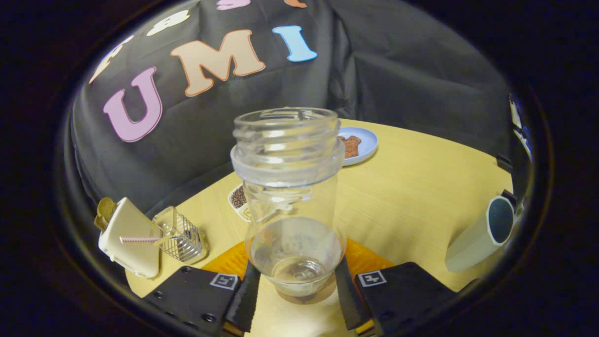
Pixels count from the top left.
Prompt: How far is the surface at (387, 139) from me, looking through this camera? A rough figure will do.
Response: About 440 mm

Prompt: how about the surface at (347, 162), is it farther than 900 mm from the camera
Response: No

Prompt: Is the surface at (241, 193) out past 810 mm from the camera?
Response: No

